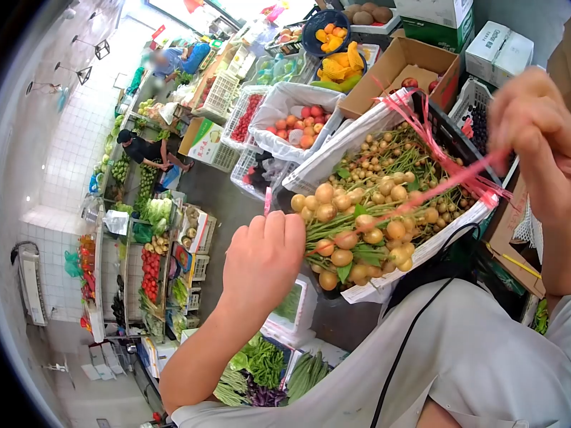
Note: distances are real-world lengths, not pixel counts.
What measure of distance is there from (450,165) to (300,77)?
116.2 cm

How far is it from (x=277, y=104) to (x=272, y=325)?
158.4 cm

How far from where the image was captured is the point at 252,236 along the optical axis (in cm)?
23.5

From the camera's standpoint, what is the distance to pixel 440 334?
0.217m

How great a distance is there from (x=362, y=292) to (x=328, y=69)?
3.781ft

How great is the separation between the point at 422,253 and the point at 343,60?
3.698ft

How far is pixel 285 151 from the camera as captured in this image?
37.80 inches

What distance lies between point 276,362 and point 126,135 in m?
3.063

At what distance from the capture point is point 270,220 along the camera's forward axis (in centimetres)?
24.6

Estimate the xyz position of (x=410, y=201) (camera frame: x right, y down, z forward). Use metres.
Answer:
(0.167, -0.018, 0.259)

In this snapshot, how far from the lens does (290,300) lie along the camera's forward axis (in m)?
1.619

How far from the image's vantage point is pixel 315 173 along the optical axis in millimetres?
575

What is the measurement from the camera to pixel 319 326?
154.8 cm

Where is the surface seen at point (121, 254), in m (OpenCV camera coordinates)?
(-2.031, 0.475, 2.103)

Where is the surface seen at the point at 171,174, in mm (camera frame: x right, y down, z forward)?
(-2104, -714, 3590)

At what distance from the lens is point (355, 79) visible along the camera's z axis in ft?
3.341

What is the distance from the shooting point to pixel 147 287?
2404 mm
